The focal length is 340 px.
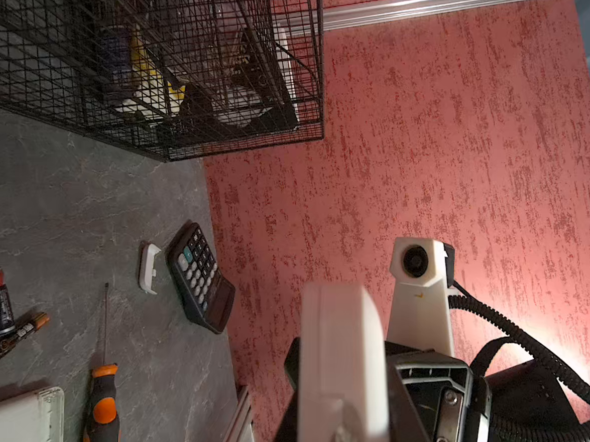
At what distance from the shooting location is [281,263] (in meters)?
0.787

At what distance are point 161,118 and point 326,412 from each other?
1.332ft

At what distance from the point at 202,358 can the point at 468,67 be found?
0.789 meters

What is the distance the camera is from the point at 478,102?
728 mm

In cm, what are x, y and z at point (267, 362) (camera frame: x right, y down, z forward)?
(-5.3, 29.0, 79.8)

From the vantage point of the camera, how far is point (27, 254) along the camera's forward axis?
0.302 meters

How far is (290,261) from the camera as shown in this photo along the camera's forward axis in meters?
0.785

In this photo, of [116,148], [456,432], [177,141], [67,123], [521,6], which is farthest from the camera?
[521,6]

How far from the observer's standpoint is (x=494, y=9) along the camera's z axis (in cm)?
71.3

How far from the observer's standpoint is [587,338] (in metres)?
0.726

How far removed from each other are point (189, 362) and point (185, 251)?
153 mm

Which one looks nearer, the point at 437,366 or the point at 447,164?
the point at 437,366

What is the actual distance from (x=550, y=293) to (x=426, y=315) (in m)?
0.725

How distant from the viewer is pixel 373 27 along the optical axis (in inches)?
29.34

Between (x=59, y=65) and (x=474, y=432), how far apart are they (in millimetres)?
444

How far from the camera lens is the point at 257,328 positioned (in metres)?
0.797

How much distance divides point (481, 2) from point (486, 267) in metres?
0.586

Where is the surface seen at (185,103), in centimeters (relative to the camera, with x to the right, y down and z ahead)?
(-14.6, -15.3, 48.4)

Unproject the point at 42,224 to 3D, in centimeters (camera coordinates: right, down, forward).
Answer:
(-20.5, 0.0, 32.0)

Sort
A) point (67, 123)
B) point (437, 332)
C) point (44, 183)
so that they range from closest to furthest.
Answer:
1. point (437, 332)
2. point (44, 183)
3. point (67, 123)

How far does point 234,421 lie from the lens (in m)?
0.690

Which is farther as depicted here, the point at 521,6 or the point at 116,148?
the point at 521,6

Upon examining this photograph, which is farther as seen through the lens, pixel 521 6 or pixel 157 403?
pixel 521 6
